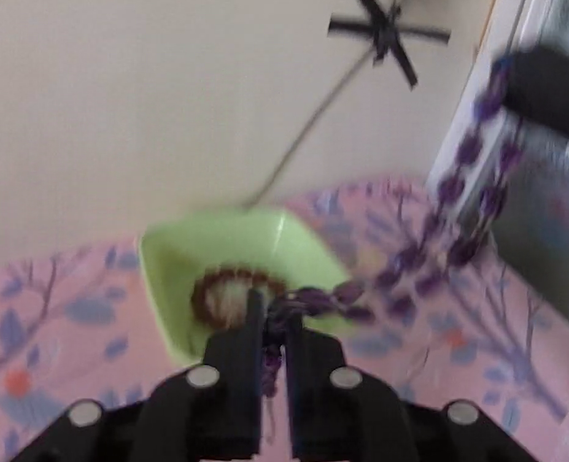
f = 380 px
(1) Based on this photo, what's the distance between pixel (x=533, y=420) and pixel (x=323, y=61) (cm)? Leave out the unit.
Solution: 45.4
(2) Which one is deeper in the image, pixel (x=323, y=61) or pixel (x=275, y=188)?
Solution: pixel (x=275, y=188)
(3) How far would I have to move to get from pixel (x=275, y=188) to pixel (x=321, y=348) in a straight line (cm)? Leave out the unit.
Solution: 38.5
